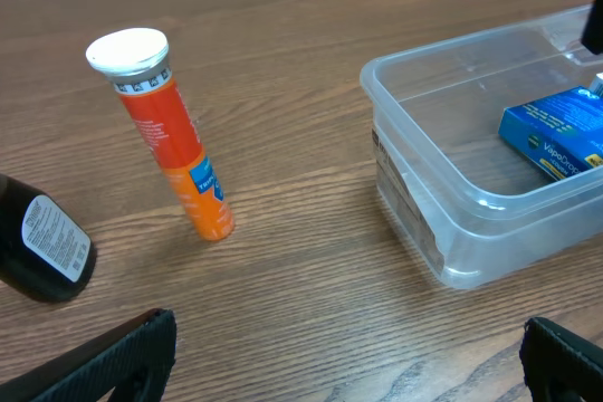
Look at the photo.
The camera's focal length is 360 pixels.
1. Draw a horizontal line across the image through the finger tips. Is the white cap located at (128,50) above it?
yes
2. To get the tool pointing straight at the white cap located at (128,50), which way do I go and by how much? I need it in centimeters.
9.6 centimetres left, then 6.2 centimetres up
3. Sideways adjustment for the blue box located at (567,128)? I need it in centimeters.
16.7 centimetres right
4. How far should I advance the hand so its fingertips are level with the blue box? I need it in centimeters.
20.0 centimetres
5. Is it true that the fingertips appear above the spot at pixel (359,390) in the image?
yes
